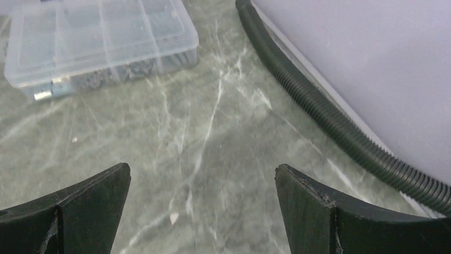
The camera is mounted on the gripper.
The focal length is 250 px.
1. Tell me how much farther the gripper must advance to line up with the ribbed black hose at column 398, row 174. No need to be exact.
4 centimetres or so.
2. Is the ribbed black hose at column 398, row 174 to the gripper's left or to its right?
Right, as far as I can tell.
